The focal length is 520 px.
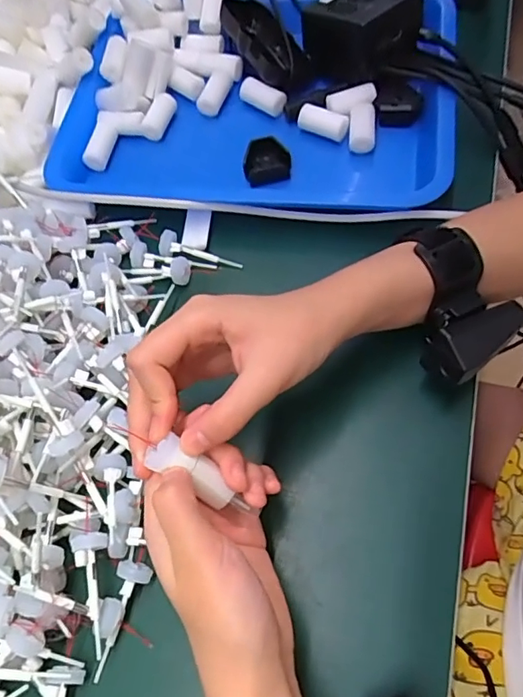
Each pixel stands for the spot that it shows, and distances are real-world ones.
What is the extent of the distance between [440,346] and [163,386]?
0.169m

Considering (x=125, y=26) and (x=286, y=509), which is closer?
(x=286, y=509)

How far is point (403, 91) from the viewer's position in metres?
0.456

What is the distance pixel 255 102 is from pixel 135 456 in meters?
0.363

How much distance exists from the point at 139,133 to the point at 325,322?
12.33 inches

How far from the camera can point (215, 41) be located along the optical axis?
0.515m

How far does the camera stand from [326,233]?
1.377 ft

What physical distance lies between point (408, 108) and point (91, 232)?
282mm

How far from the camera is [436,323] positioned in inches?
12.94

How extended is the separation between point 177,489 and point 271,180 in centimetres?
30.1

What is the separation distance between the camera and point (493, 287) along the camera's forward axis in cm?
34.0

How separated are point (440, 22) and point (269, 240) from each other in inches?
11.00

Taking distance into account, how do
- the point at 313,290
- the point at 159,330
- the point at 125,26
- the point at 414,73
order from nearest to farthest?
the point at 159,330
the point at 313,290
the point at 414,73
the point at 125,26

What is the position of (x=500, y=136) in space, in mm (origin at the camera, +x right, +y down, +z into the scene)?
(195, -172, 434)

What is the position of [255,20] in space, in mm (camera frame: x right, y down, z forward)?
(-6, -313, 515)

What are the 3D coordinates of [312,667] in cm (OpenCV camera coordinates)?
(2.8, 17.5, 27.2)

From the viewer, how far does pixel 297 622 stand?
0.288m

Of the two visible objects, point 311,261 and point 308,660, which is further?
point 311,261

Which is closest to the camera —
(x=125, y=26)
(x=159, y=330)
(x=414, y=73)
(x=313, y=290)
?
(x=159, y=330)

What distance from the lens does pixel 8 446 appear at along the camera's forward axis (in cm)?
31.5

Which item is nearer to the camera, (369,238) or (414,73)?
(369,238)

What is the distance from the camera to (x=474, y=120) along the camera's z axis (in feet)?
1.417

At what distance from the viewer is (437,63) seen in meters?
0.443
